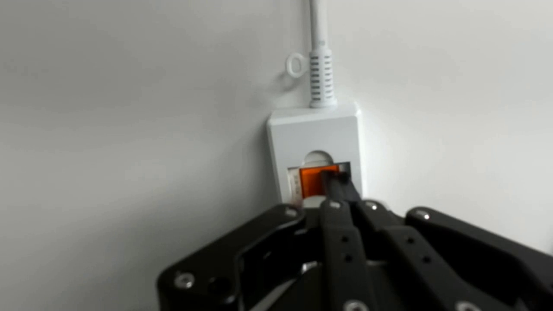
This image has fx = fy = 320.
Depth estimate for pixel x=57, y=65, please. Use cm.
around 20.4 cm
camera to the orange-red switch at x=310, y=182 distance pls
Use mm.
around 176 mm
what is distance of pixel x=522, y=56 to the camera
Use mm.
around 181 mm
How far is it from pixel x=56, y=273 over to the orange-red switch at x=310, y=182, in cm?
around 23.2 cm
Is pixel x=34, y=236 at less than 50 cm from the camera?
yes
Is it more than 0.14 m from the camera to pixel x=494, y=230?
yes
